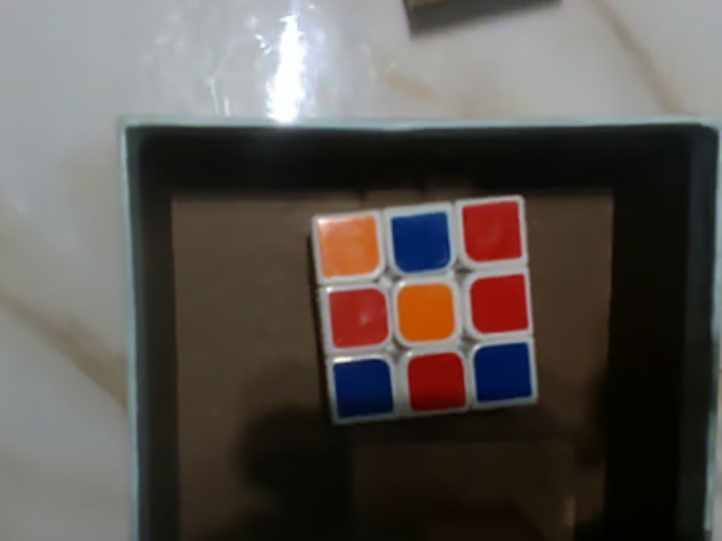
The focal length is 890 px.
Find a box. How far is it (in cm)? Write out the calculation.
Pixel: (463, 504)
Endpoints: (134, 369), (717, 367)
Apparent size = √((717 − 134)² + (369 − 367)²) = 583 px
True size ≈ 14.9 cm
Distance from the camera = focal length × true size ÷ apparent size = 890 × 14.9 ÷ 583 = 22.7 cm
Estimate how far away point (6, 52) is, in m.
0.27
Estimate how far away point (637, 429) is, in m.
0.28
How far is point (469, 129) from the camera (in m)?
0.21
